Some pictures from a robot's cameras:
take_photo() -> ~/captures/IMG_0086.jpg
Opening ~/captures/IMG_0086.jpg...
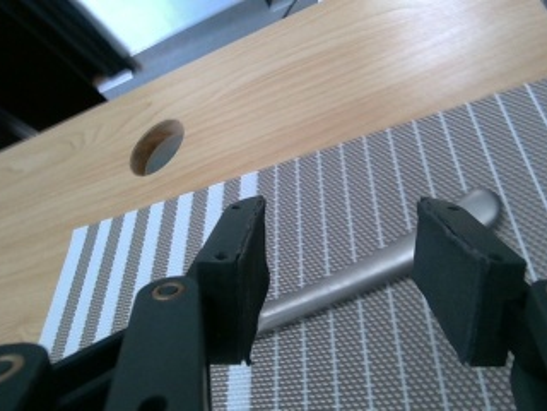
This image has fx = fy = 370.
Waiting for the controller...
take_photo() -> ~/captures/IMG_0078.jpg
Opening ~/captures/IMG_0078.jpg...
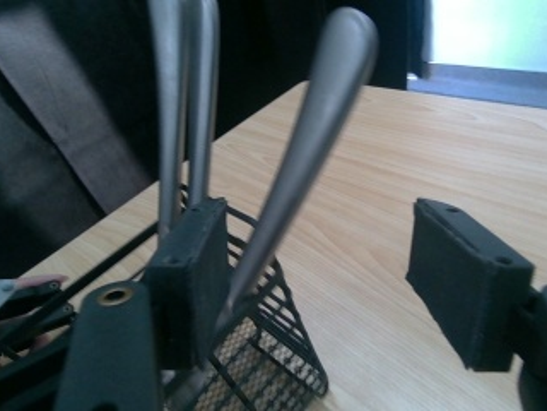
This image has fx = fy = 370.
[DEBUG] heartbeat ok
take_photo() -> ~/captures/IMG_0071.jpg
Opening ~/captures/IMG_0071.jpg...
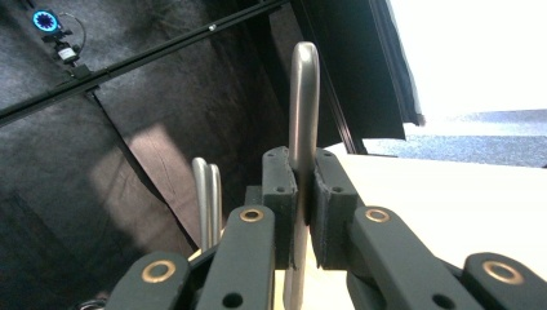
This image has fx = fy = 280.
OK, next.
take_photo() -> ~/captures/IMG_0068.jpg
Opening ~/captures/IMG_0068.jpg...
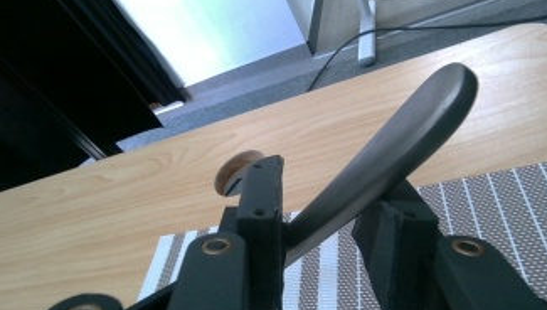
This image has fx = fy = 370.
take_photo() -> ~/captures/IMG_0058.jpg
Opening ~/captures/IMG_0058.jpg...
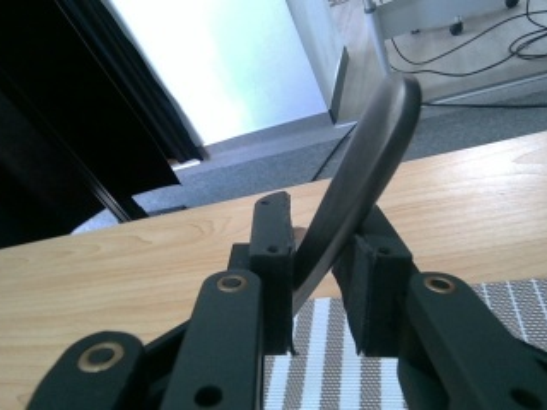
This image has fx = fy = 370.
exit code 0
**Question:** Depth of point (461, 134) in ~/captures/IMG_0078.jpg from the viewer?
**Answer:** 39.7 centimetres

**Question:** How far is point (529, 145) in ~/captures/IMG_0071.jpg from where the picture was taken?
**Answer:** 129.3 centimetres

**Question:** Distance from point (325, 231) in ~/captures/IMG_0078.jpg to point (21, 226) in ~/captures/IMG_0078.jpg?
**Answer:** 105.9 centimetres

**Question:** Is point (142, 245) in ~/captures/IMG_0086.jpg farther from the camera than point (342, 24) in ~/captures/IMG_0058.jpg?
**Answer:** Nope

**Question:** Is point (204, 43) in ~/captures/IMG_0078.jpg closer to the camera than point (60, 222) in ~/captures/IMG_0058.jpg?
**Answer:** Yep

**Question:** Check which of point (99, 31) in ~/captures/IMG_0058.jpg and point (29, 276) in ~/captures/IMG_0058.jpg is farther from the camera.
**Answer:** Point (99, 31) in ~/captures/IMG_0058.jpg

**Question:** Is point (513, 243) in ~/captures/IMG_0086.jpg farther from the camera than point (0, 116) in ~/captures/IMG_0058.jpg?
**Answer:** Nope

